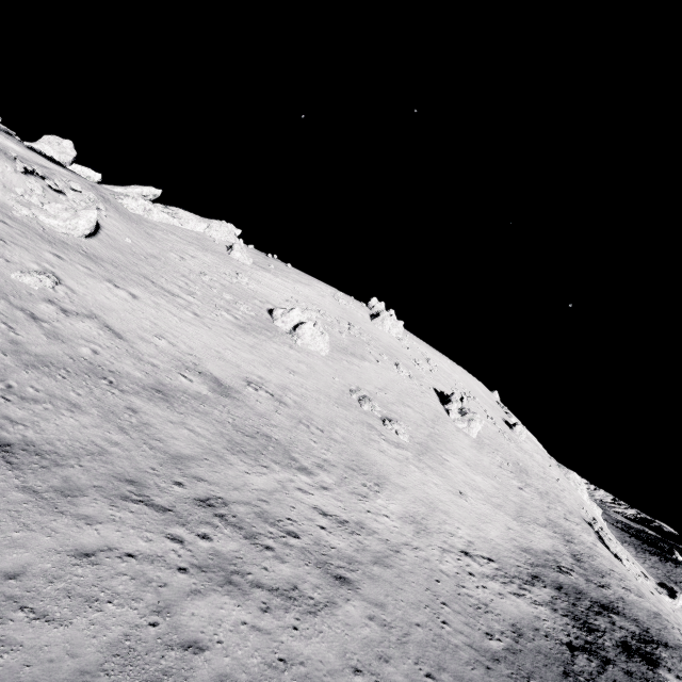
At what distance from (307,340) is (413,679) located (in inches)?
1090

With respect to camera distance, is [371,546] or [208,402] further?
[208,402]

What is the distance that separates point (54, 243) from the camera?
22344mm

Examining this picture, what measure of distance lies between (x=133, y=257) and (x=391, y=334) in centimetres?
4193

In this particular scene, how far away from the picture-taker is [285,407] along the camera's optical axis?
22250 mm

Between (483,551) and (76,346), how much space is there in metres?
25.4

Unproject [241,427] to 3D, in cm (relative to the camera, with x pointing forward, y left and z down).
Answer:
(1748, 511, 445)

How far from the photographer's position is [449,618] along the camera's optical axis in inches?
537

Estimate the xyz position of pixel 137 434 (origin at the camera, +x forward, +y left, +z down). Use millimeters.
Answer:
(12969, 7720, 3546)

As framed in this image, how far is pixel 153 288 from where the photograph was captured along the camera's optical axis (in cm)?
2650

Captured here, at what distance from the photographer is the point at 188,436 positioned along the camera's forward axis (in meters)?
14.6

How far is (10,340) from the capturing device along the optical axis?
12867mm

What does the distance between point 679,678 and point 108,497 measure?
28909mm

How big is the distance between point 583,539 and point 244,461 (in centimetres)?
3719

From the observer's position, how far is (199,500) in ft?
38.6

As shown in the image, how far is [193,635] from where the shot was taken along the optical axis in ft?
25.3

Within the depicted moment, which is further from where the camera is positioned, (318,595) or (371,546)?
(371,546)

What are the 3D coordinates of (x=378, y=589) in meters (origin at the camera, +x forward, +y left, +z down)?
(12.81, -1.42, 9.35)

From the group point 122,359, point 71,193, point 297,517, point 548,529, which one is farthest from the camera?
point 548,529

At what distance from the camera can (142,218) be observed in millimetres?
43656

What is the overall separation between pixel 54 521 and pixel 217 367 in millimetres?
13654

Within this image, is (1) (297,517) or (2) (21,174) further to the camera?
(2) (21,174)

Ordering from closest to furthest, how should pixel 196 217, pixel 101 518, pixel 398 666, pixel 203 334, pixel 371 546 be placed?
pixel 101 518 → pixel 398 666 → pixel 371 546 → pixel 203 334 → pixel 196 217
